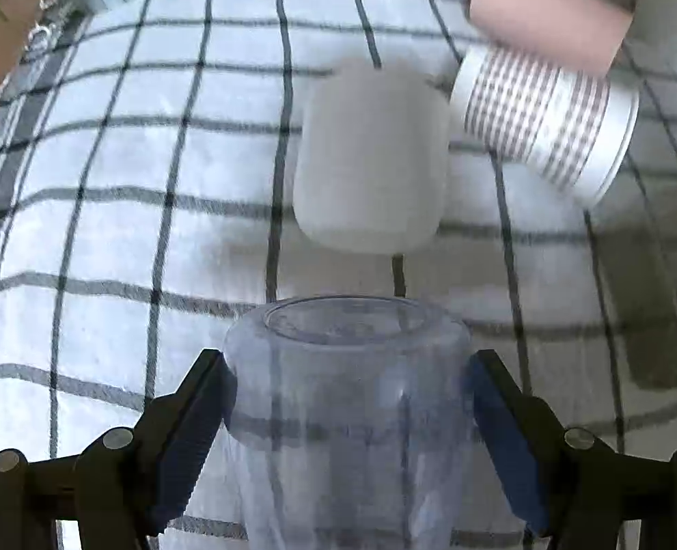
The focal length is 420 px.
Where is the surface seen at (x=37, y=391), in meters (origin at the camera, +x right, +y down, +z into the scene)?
(-0.159, 0.065, 0.174)

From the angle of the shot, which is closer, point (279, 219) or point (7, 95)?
point (279, 219)

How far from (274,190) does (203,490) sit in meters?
0.15

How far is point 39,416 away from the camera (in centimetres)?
17.0

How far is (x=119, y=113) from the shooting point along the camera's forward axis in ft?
0.75

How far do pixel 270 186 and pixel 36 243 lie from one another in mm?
145

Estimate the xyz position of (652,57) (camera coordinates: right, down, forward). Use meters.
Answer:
(0.288, -0.194, 0.265)

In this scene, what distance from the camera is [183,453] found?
86 mm

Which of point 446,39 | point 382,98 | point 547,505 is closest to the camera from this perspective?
point 547,505

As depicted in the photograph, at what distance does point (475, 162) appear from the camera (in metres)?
0.22

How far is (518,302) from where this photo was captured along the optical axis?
194 millimetres

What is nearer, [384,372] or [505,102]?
[384,372]

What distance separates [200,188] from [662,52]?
1.357 ft

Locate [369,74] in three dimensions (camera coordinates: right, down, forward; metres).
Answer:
(0.012, -0.080, 0.153)

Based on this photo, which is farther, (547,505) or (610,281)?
(610,281)

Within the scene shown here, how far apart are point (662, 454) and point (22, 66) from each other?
53.8 cm

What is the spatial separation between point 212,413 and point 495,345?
0.444 ft

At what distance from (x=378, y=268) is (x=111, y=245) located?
0.461ft

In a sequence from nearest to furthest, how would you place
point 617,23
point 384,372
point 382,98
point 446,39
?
point 384,372 → point 382,98 → point 617,23 → point 446,39

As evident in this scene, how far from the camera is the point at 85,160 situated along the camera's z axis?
0.22 metres

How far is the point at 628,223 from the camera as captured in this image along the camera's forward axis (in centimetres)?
20.9

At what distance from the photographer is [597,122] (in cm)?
16.0

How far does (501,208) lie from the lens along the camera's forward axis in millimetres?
210
